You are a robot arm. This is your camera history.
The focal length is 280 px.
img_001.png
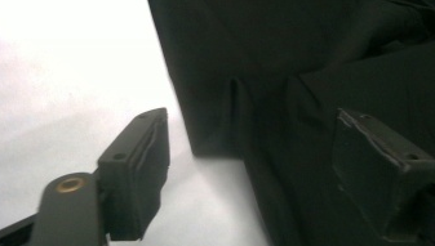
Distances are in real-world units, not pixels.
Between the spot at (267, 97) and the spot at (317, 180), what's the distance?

About 2.2 in.

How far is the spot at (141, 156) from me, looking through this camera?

The depth is 2.9 in.

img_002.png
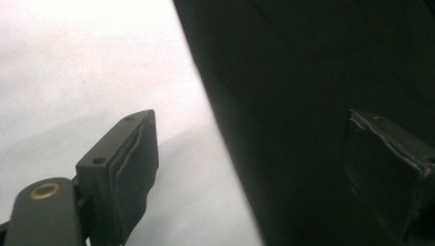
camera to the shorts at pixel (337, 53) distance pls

The depth is 6.3 in.

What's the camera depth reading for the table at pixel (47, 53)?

Close to 5.0 in.

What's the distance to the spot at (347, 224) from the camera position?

I'd estimate 5.0 in.

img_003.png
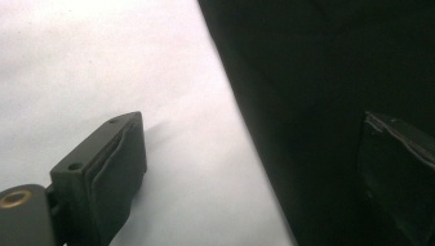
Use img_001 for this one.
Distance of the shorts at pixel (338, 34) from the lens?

Roughly 8.1 in from the viewpoint.

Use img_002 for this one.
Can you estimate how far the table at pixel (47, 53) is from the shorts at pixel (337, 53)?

6.0 in or so.

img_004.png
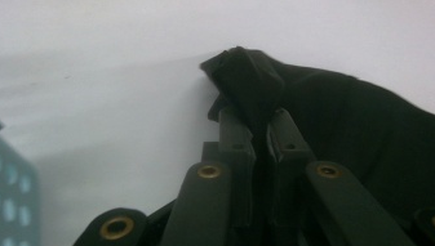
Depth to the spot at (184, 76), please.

It's about 8.0 in away.

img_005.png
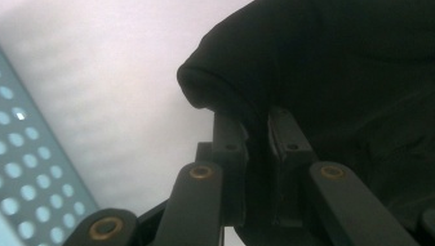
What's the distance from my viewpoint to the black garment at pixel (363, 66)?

Depth: 6.7 in.

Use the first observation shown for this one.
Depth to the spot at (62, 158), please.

I'd estimate 5.0 in.

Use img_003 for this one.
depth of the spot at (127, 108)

It's roughly 4.4 in from the lens.

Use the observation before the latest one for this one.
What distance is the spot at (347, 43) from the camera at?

Estimated at 10.0 in.

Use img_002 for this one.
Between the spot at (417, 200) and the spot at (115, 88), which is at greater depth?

It's the spot at (115, 88).

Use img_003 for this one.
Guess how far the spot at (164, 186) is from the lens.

4.0 in or so.

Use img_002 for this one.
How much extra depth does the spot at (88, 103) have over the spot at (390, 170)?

2.0 in farther.

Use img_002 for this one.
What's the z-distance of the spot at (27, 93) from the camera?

Depth: 4.7 in.

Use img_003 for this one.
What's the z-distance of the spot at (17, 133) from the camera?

Maybe 4.1 in.

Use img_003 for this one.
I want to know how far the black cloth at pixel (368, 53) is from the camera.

Roughly 5.0 in.

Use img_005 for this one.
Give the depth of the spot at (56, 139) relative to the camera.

Somewhere near 8.3 in.

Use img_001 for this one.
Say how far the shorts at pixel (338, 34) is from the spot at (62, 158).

That's roughly 7.8 in.

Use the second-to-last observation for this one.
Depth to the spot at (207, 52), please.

The camera is 8.5 in from the spot at (207, 52).

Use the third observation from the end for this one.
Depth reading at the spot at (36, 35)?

Its depth is about 4.6 in.

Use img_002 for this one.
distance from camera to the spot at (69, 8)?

Maybe 5.4 in.

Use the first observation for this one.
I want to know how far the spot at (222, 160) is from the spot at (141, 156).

Estimated: 3.0 in.

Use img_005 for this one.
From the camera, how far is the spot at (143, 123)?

About 8.4 in.

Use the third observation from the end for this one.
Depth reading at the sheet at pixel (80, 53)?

I'd estimate 4.6 in.

